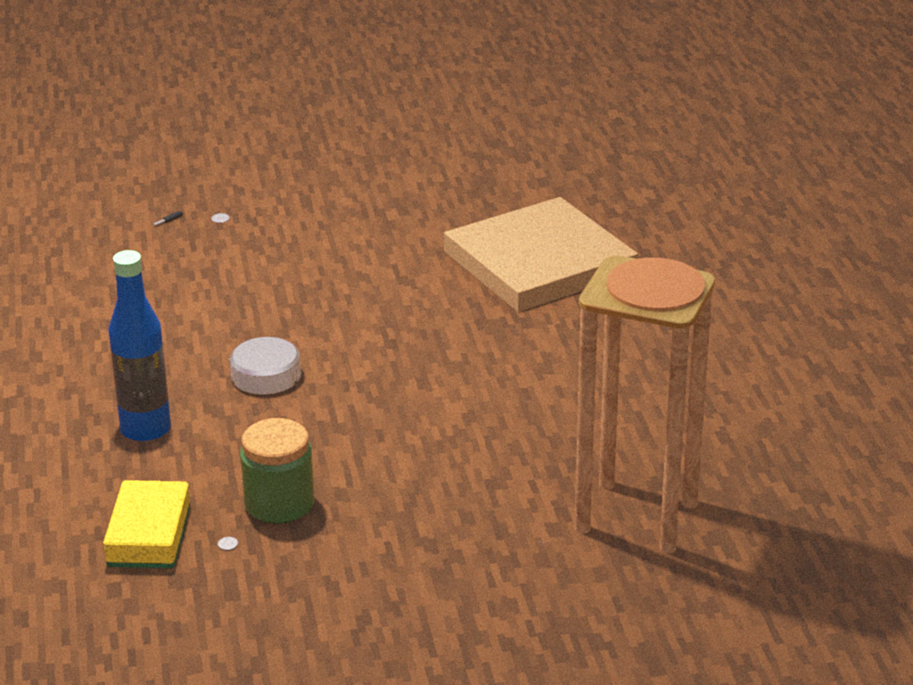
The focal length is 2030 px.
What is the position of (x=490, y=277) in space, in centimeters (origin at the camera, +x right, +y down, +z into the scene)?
(4.5, -8.4, 264.9)

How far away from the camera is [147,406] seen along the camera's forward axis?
2.35m

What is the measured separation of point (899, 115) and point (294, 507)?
4.303ft

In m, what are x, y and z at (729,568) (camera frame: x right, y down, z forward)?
(0.292, 0.242, 2.170)

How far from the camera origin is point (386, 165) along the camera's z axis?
2958 millimetres

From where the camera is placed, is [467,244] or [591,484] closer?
[591,484]

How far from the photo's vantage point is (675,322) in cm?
203.5

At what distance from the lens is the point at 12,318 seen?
260.9cm

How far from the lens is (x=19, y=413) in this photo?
242.8 centimetres

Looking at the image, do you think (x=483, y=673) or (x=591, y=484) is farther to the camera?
(x=591, y=484)

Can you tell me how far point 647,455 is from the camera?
7.695 feet

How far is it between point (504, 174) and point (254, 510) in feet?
2.84

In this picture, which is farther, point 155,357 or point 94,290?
point 94,290

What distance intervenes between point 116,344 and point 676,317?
2.188ft

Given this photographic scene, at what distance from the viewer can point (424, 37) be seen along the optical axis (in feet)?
10.95

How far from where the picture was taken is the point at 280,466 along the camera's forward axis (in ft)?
7.22

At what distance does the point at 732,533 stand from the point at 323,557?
1.467ft
